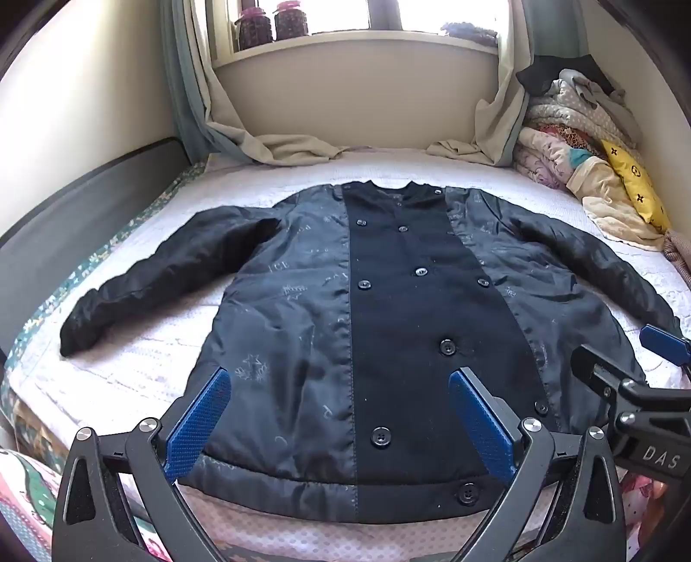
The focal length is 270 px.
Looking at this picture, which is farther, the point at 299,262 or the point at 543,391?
the point at 299,262

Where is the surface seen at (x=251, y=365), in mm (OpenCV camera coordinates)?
(-71, 60, 209)

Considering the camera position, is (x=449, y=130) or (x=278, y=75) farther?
(x=449, y=130)

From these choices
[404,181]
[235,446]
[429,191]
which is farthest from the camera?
[404,181]

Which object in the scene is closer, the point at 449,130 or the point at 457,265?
the point at 457,265

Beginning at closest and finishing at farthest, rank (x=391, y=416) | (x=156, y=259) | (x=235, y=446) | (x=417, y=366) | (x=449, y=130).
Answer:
(x=235, y=446) < (x=391, y=416) < (x=417, y=366) < (x=156, y=259) < (x=449, y=130)

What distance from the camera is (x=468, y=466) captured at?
14.2cm

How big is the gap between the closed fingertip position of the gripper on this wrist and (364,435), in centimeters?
8.2

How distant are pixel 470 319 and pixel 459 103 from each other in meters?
1.033

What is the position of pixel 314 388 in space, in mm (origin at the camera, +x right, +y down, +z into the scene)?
(-18, 75, 202)

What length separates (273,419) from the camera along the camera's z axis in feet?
0.587

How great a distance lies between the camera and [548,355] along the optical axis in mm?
193

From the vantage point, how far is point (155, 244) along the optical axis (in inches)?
19.49

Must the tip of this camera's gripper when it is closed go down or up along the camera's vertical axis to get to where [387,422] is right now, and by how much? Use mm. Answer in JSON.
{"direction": "down", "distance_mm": 60}

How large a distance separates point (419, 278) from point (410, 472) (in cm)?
21.5

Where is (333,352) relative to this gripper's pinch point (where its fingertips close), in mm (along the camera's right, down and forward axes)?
(-3, 16, 97)

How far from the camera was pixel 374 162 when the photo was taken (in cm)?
78.1

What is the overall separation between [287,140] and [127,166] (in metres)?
0.601

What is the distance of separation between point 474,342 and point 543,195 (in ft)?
2.116

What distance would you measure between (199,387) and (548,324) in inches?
12.06

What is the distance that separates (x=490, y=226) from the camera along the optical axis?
1.307 feet

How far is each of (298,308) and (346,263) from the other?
10.4 cm

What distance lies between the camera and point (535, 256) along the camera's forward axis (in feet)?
1.003

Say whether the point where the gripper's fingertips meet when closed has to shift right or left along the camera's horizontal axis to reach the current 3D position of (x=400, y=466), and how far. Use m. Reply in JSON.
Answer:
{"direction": "right", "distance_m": 0.044}

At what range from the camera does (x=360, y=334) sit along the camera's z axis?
0.241 meters

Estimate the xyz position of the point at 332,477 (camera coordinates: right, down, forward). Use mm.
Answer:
(-3, 125, 150)

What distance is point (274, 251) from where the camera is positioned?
1.137 ft
